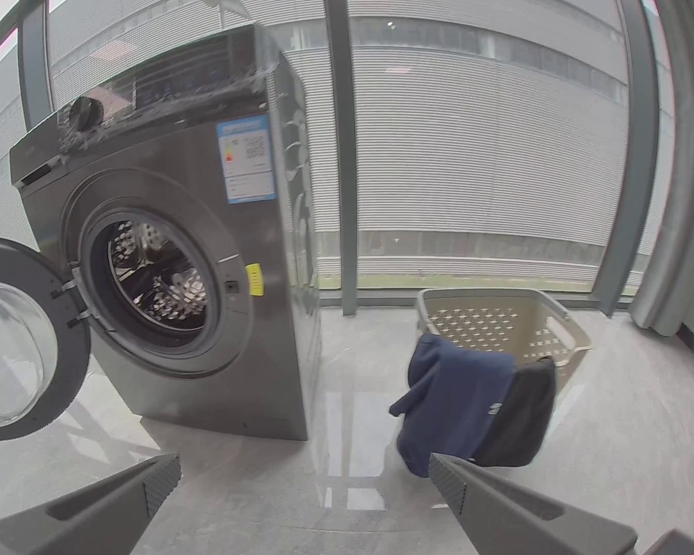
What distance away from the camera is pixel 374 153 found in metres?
1.068

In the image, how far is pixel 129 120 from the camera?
279 millimetres

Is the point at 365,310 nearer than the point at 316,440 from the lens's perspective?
No

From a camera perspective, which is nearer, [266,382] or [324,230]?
[266,382]

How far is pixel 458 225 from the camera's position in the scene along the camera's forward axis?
120.4 cm

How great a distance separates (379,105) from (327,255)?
2.166ft

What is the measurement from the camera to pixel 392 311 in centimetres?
122.7

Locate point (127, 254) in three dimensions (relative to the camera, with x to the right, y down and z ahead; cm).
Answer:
(-64.8, -9.4, 64.0)

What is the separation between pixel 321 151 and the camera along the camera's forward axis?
3.356ft

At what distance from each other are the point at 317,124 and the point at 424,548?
131.3 cm

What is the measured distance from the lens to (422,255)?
1.262 meters

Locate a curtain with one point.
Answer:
(677, 184)

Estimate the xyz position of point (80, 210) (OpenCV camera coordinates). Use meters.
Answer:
(-0.476, -0.149, 0.342)

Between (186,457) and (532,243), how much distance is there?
5.487 feet

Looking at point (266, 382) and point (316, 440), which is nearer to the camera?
point (266, 382)

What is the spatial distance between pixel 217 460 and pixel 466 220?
1.313 m

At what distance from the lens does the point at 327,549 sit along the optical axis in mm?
375

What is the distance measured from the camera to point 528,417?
460 millimetres
